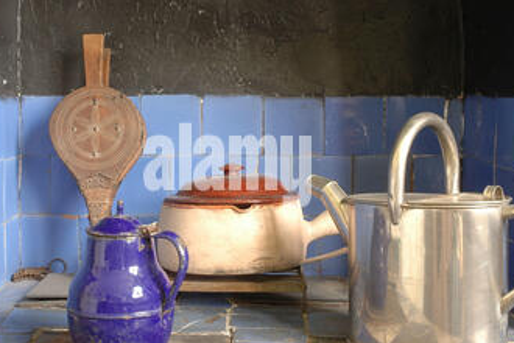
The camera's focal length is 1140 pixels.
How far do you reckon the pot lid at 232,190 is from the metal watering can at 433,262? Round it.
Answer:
0.4 metres
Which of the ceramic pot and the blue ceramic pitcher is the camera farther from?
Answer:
The ceramic pot
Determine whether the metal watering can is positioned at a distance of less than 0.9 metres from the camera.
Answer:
No
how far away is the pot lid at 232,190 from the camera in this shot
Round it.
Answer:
1.8 metres
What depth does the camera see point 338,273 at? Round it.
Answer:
2.1 metres
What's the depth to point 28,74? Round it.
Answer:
2.0 metres
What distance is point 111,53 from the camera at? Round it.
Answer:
2.0 metres
